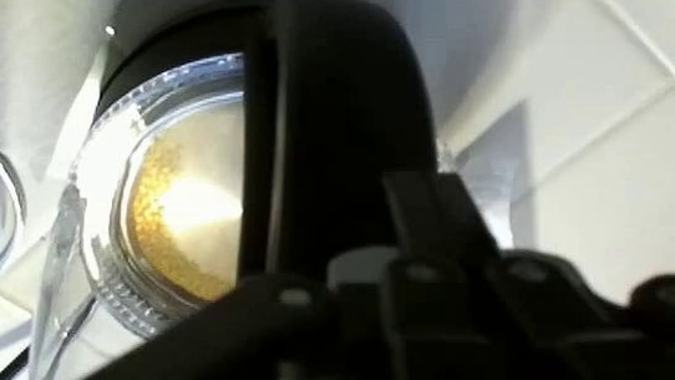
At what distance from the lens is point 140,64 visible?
349 mm

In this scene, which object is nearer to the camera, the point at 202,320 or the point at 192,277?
the point at 202,320

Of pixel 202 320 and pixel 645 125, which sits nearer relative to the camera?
pixel 202 320

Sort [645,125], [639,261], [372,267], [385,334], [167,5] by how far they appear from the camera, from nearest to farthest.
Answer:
1. [385,334]
2. [372,267]
3. [167,5]
4. [645,125]
5. [639,261]

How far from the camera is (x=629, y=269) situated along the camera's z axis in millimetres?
481

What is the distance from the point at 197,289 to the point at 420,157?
7.45 inches

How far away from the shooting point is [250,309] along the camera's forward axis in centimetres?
11.7

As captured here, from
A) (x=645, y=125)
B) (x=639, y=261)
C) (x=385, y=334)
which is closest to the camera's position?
(x=385, y=334)

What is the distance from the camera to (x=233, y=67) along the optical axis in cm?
31.9

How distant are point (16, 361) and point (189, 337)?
15.97 inches

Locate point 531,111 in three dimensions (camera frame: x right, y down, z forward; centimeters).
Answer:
(8.5, -3.5, 41.5)

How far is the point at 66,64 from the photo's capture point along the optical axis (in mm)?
372

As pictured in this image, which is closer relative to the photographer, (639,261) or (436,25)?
(436,25)

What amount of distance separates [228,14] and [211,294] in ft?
0.374

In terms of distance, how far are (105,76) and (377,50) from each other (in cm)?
19.8

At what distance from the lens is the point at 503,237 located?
1.313ft

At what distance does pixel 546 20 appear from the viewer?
38.7 cm

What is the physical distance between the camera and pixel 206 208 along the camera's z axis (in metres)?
0.359

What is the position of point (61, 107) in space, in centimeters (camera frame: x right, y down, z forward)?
(-12.0, -3.6, 38.5)

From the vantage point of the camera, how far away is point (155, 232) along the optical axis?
13.97 inches

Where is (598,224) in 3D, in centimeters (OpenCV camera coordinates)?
(12.6, 1.6, 46.0)

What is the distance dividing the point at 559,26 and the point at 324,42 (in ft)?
0.661

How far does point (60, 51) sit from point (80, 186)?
0.070m
